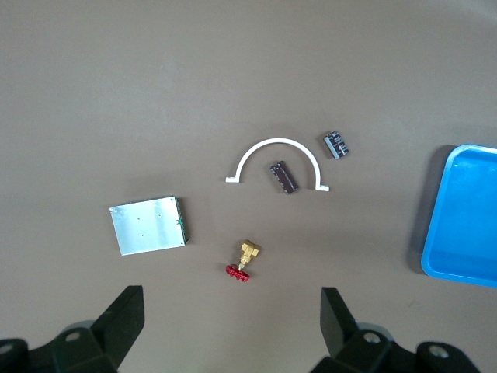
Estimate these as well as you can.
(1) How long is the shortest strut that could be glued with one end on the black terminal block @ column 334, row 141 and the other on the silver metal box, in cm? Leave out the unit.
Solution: 29.7
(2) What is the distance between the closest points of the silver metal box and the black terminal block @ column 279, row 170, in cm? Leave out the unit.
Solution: 18.5
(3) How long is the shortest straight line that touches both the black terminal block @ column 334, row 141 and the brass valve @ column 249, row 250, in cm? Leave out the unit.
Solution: 22.8
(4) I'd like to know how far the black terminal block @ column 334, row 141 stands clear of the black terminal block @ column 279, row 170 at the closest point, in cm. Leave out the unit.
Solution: 8.3
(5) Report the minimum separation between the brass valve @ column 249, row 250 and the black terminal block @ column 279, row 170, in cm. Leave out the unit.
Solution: 12.2
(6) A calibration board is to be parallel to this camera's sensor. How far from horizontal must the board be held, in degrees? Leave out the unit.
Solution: 8
